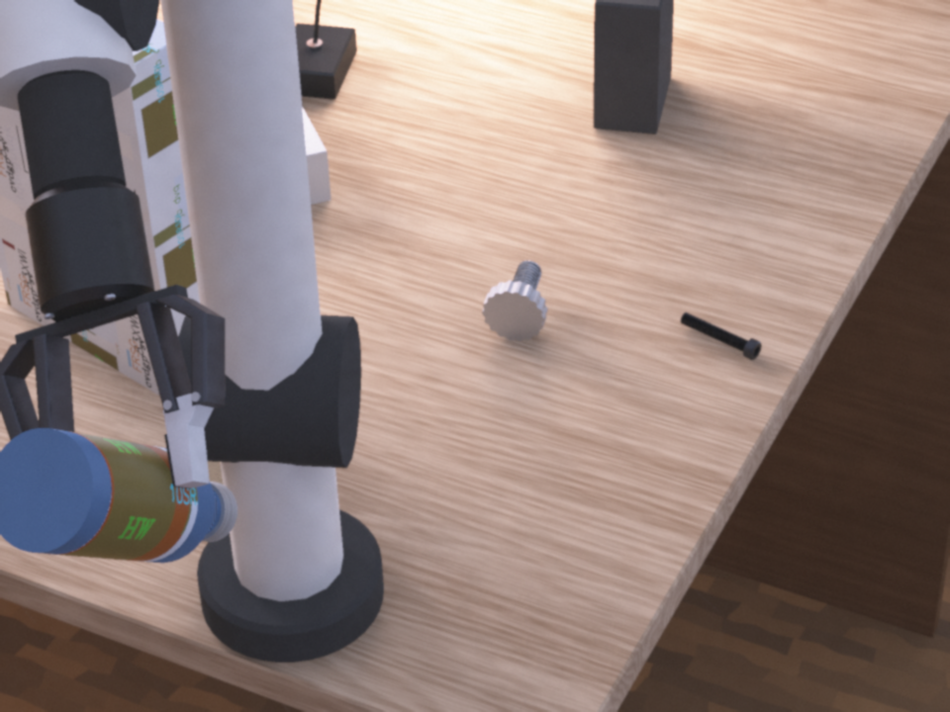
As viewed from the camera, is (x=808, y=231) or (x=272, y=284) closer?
(x=272, y=284)

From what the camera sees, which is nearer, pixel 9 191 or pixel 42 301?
pixel 42 301

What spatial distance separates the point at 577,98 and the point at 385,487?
19.95 inches

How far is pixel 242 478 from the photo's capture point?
1416 mm

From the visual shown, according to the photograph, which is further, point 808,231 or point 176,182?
point 808,231

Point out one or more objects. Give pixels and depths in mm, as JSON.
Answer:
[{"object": "bolt", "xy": [517, 305], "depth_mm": 1706}]

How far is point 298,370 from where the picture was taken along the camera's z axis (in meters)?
1.36

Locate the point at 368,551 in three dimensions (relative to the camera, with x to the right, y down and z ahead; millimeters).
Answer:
(-71, 130, 1513)

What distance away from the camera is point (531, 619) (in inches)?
59.45

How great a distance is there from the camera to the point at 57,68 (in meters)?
1.09

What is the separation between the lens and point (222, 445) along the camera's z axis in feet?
4.53

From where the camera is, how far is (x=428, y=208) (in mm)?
1861

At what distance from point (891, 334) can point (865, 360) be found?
5.0cm

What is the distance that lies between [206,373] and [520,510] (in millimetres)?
569

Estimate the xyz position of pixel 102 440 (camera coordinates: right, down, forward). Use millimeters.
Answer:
(-167, 38, 1022)

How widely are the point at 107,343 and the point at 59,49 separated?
2.109 feet

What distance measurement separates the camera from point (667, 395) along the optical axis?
1.68 metres

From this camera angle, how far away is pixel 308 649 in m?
1.48
